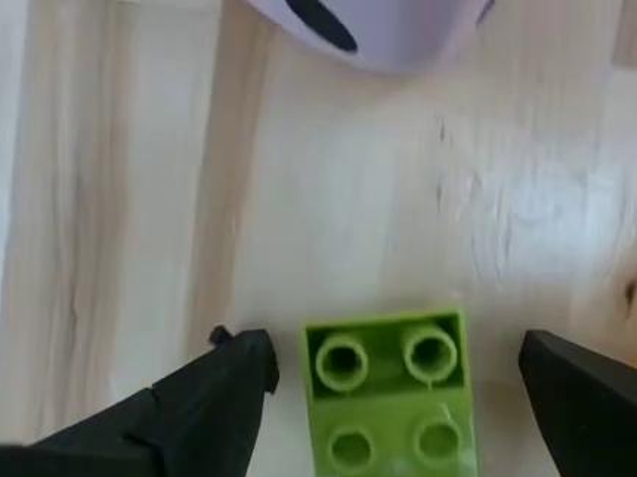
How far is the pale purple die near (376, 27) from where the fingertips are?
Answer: 6.6 cm
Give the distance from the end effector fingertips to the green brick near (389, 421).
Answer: 2.5 cm
